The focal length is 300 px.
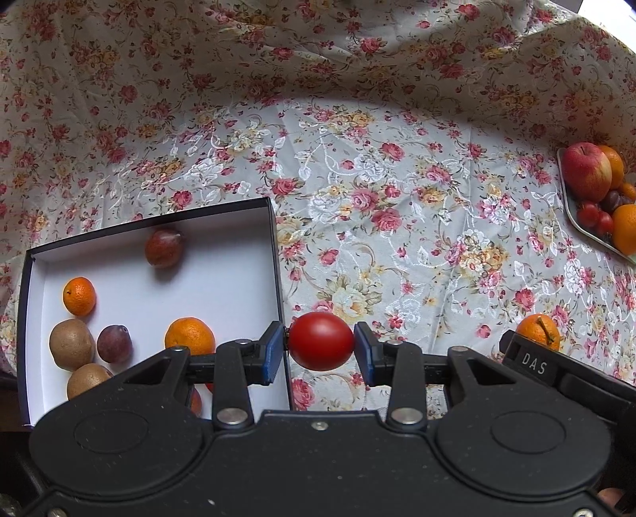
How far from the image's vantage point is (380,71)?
0.316m

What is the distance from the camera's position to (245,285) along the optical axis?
24.9 cm

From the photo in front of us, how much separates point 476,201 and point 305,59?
256mm

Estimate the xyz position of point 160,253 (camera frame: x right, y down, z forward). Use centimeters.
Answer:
(-14.0, -0.4, 23.2)

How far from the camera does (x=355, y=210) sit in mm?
277

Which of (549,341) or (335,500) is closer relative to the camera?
(335,500)

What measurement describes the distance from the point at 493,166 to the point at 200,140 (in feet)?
1.170

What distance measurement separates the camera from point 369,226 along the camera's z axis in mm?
270

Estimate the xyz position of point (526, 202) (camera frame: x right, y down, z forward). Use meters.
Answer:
(0.239, -0.066, 0.281)

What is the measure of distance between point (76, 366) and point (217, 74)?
384 millimetres

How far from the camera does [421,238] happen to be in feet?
0.873

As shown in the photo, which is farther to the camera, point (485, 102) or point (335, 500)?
point (485, 102)

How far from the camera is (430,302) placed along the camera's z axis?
0.243 m

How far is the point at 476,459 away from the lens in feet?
0.137

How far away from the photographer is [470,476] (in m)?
0.038

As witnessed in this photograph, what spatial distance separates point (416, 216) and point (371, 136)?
11.1cm

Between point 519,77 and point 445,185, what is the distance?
18.6 cm

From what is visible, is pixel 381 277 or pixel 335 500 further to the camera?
pixel 381 277

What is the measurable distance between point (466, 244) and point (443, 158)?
107mm

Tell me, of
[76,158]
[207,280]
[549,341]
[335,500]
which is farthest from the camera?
[76,158]

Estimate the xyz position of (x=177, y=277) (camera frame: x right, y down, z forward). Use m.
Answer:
(-0.133, 0.018, 0.252)

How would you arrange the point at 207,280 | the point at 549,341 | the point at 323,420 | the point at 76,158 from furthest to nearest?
the point at 76,158, the point at 207,280, the point at 549,341, the point at 323,420

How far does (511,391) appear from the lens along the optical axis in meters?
0.060
